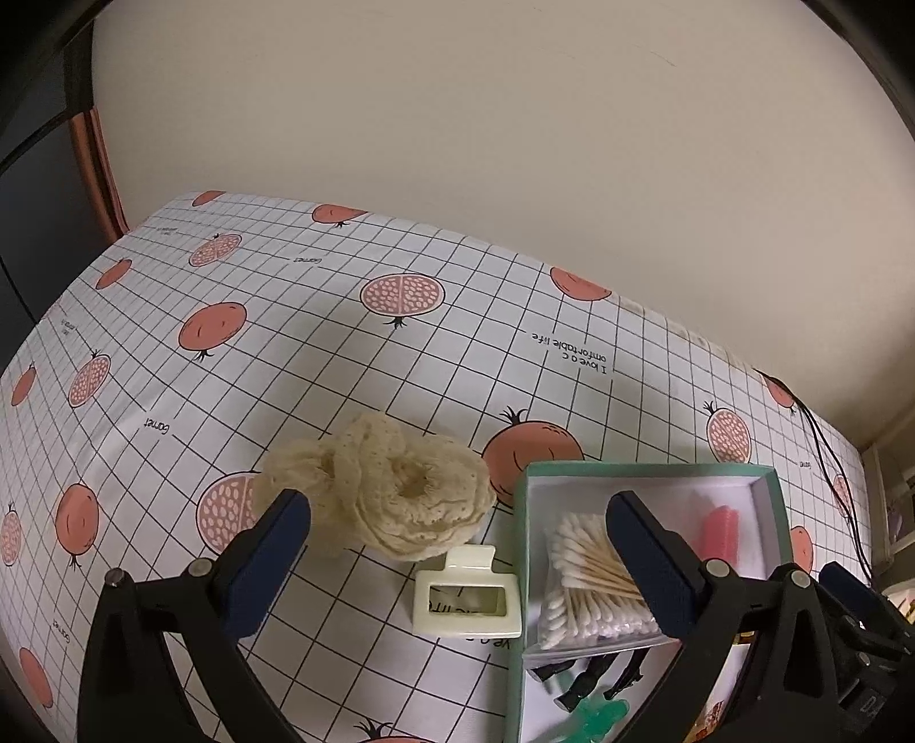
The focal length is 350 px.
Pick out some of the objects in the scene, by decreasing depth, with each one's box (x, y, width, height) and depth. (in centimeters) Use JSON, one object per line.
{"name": "pink plastic object", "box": [697, 506, 42, 62], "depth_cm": 17.3}
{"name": "beige scrunchie", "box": [252, 412, 243, 149], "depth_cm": 15.6}
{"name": "cotton swab", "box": [539, 513, 119, 137], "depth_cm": 13.4}

